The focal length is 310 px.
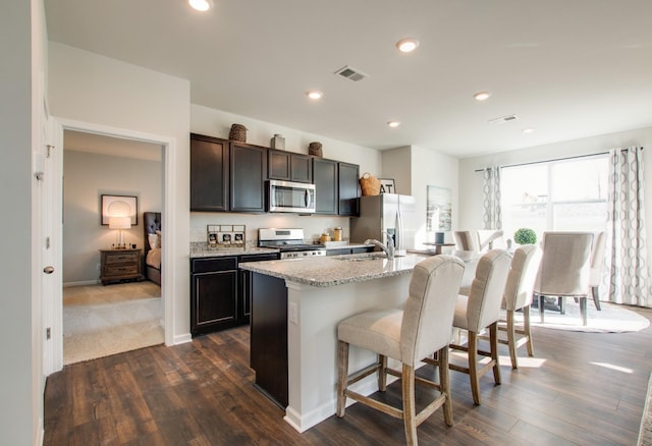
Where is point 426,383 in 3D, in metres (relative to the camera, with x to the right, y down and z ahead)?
(0.62, 1.00, 1.93)

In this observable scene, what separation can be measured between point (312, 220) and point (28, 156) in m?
4.00

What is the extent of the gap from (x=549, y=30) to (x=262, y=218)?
3648mm

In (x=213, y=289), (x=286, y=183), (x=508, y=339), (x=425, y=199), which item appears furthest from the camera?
(x=425, y=199)

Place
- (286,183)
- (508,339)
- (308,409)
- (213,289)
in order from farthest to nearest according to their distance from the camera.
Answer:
(286,183), (213,289), (508,339), (308,409)

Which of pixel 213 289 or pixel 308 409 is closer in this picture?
pixel 308 409

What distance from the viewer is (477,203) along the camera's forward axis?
261 inches

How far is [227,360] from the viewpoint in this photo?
271cm

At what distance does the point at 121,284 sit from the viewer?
20.2ft

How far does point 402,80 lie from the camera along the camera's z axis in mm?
3180

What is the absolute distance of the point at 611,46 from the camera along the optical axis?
2537mm

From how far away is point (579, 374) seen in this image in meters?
2.49

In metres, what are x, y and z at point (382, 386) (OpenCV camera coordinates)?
(0.40, 1.16, 2.19)

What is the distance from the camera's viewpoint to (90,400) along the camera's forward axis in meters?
2.10

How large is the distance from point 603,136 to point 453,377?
5121 millimetres

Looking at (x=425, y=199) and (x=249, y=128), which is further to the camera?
(x=425, y=199)

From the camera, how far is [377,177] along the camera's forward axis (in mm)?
6230

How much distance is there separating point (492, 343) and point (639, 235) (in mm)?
4217

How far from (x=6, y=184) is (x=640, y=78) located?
4976mm

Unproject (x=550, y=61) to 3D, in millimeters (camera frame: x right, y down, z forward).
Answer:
(2015, -1449, 2785)

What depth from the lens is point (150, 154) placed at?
648 centimetres

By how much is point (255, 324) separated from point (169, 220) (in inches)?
60.6

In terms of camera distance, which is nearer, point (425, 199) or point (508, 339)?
point (508, 339)
